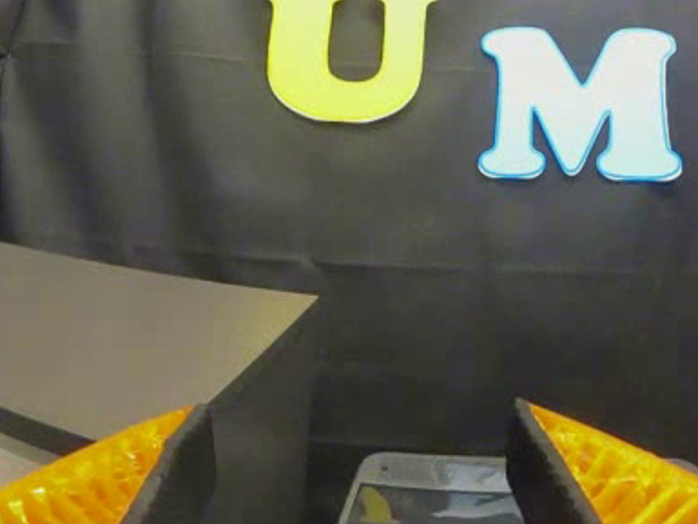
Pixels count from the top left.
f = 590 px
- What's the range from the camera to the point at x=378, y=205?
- Somewhere near 104.8 cm.
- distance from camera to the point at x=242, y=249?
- It's 105.7 cm away.
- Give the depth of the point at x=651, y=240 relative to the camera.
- Close to 96.7 cm.
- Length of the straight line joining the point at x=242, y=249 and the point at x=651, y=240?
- Close to 73.8 cm.
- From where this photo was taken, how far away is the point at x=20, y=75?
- 91.5 cm or so.
